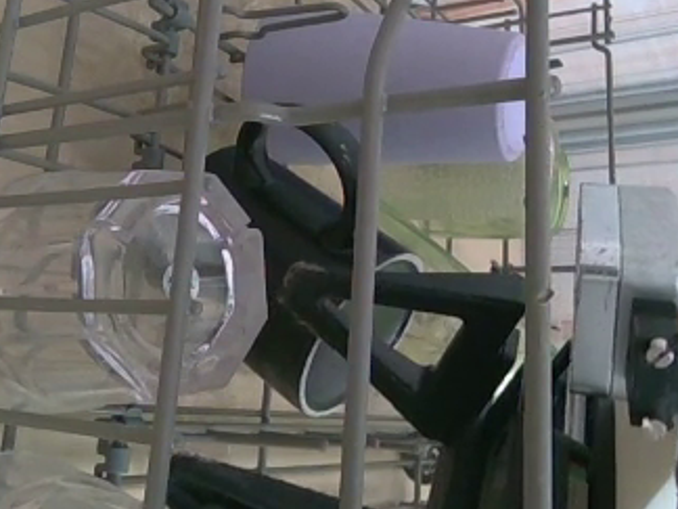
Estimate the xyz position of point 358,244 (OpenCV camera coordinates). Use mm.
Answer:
(4, -2, 175)

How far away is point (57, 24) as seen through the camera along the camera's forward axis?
1.146 ft

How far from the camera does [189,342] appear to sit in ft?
0.752

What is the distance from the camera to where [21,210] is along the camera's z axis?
229 mm

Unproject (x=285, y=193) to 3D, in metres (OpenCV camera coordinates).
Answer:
(-0.023, -0.026, 0.344)

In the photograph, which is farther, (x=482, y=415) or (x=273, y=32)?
(x=273, y=32)

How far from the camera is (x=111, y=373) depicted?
0.708 ft

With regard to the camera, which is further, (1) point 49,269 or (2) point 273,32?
(2) point 273,32

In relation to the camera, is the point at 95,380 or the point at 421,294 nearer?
the point at 95,380

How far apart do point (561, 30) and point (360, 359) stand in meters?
0.722

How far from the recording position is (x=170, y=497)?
0.657 ft

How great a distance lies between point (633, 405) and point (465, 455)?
0.049 m

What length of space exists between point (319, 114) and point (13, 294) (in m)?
0.103

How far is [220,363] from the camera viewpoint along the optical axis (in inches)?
9.40

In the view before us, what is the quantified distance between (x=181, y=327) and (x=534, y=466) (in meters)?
0.080

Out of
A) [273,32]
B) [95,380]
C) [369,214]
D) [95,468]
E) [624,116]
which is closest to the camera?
[369,214]

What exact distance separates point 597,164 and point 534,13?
34.58 inches

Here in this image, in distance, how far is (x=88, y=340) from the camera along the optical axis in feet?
0.698

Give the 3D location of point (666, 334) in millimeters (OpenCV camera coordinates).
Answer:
(68, 16, 179)

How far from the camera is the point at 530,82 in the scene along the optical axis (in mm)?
165

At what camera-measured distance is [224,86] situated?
0.415 m

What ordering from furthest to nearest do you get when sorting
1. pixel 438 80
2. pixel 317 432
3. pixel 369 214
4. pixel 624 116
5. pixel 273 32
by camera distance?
pixel 624 116
pixel 317 432
pixel 273 32
pixel 438 80
pixel 369 214

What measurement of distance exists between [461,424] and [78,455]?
0.639 feet
